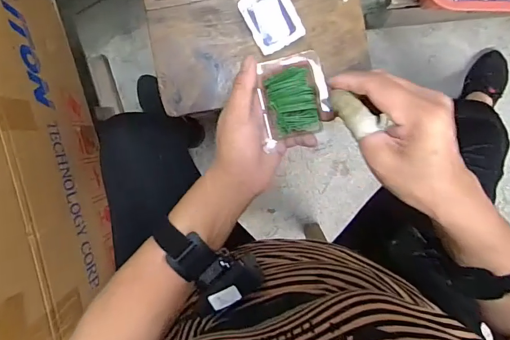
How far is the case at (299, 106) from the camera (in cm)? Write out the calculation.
Opposite edges: (281, 57), (300, 136)
True span ≈ 7.6 cm
Span in the image = √((300 - 281)² + (136 - 57)²) = 81 px
Focal length ≈ 390 px
Distance = focal length · true span / span in the image = 390 · 7.6 / 81 = 36.6 cm
